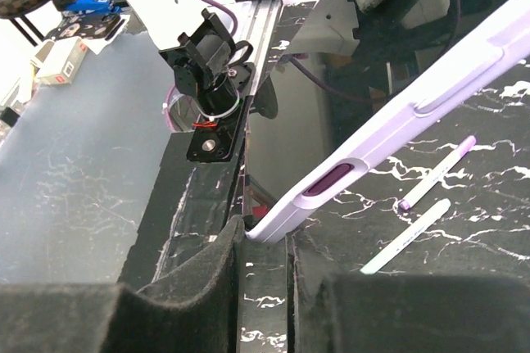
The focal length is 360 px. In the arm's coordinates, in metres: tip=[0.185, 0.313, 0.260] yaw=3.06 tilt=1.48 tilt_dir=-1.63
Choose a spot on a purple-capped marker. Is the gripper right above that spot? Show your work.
Purple-capped marker: pixel (450, 161)
Going straight down, the gripper lands at: (335, 339)
Offset right in the image ≈ 0.151 m
Offset up in the image ≈ 0.179 m
Image right, in the arm's axes = (cos(yaw), sin(yaw)) = (cos(3.06), sin(3.06)) = (-0.997, 0.082)
Image up, in the arm's axes = (-sin(yaw), cos(yaw)) = (-0.082, -0.997)
Move = offset right × image right + offset up × image up = 0.151 × (-0.997, 0.082) + 0.179 × (-0.082, -0.997) = (-0.165, -0.166) m
Target = tip + move = (0.185, 0.313) + (-0.165, -0.166) = (0.020, 0.147) m
Length of the move = √((-0.165)² + (-0.166)²) = 0.234 m
Lined up (within 0.02 m)? 0.234 ≥ 0.02, so no
